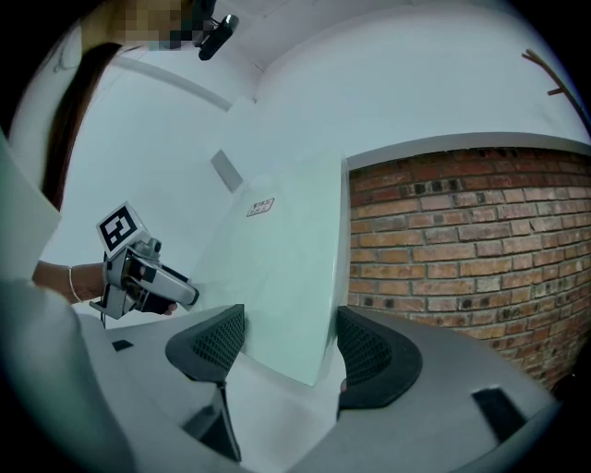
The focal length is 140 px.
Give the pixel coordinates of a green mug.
I don't see the green mug anywhere in the frame.
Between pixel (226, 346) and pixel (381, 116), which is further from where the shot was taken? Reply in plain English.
Pixel (381, 116) is more distant.
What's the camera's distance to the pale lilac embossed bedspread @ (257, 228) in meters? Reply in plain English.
I don't see any pale lilac embossed bedspread in this image.
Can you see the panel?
yes
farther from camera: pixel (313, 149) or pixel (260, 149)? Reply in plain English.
Looks like pixel (260, 149).
